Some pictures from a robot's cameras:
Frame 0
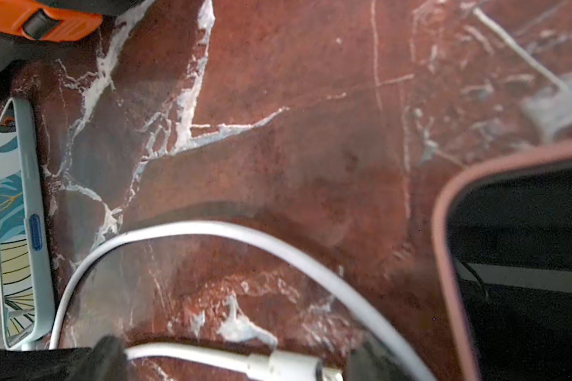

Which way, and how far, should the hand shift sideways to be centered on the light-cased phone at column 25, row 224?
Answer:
Left 138 millimeters.
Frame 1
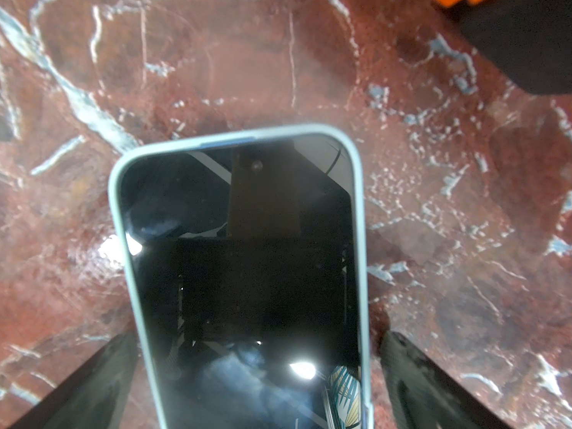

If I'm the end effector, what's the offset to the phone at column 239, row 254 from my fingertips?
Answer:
Left 6 millimeters, up 32 millimeters, forward 8 millimeters.
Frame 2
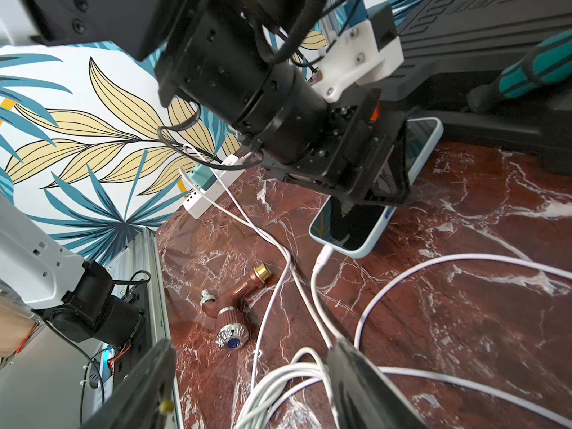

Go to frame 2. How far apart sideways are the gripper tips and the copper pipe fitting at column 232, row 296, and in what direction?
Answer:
Left 26 millimeters.
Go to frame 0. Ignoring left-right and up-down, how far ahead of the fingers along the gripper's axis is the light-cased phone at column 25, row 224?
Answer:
139 millimeters.
